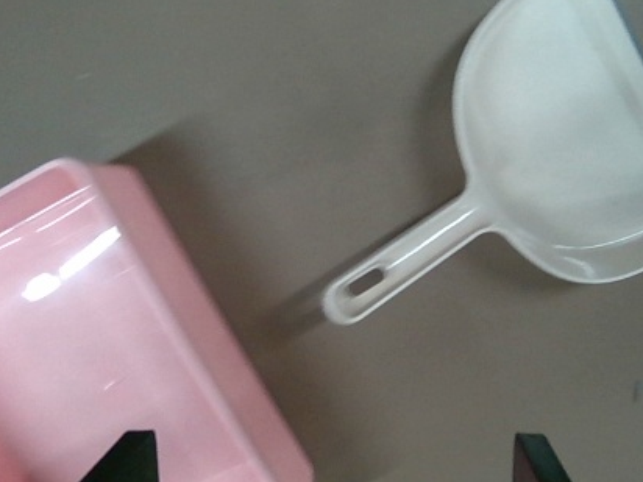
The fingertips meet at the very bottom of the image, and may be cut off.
Tool tip up/down in camera frame to the pan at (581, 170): Up.
gripper aim correction toward the dustpan handle: Right: 2.2 cm / up: 2.2 cm.
left or right from the gripper to the pan: Right.
